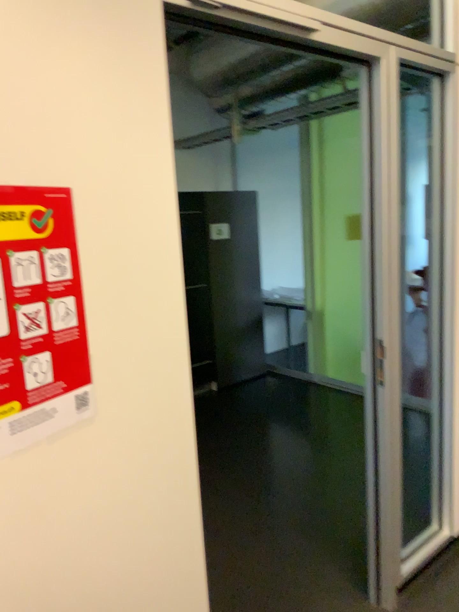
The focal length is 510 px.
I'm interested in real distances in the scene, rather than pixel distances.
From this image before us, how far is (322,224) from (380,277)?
9.52ft

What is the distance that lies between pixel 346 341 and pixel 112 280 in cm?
394

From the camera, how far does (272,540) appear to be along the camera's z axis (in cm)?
254

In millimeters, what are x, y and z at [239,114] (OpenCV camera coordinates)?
(87, -1514, 4145)

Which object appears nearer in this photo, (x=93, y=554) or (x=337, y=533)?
(x=93, y=554)

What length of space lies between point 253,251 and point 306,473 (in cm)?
235

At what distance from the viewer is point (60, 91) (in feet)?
2.82

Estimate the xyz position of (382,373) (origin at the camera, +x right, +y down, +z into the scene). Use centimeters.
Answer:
(57, 27, 188)

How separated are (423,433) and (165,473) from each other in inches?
52.8

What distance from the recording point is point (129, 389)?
1.03 m

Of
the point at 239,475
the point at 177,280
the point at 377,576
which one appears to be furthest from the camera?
the point at 239,475

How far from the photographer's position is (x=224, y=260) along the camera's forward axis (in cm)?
469

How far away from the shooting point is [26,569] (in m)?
0.82

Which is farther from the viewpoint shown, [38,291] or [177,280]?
[177,280]

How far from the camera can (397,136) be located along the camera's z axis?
5.91ft

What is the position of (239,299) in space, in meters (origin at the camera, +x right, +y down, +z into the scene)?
(0.10, 0.00, 4.84)

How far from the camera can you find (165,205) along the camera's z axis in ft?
3.63

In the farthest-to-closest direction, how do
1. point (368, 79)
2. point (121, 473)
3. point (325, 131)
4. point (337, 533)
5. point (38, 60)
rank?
point (325, 131) > point (337, 533) > point (368, 79) > point (121, 473) > point (38, 60)

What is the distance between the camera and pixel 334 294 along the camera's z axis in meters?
4.70

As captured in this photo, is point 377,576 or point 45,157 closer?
point 45,157

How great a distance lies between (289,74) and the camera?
317cm

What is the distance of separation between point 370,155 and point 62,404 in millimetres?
1344

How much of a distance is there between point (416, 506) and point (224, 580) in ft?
2.95
